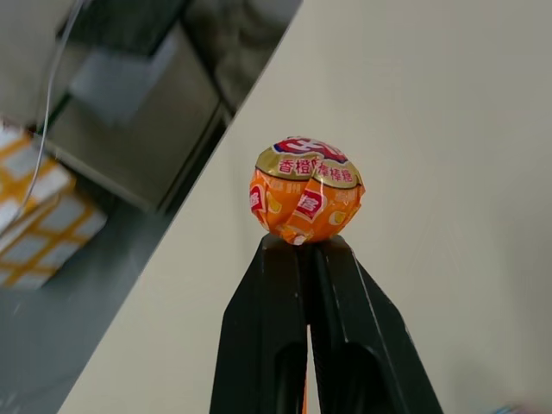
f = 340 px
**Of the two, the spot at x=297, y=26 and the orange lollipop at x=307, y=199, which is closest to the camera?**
orange lollipop at x=307, y=199

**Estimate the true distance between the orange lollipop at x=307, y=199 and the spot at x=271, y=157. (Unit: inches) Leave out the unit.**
0.6

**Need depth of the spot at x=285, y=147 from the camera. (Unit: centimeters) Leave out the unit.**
8.4

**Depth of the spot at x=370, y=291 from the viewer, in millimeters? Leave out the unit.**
68

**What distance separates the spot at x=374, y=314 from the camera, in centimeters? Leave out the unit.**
6.4

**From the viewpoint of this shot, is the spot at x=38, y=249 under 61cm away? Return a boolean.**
false

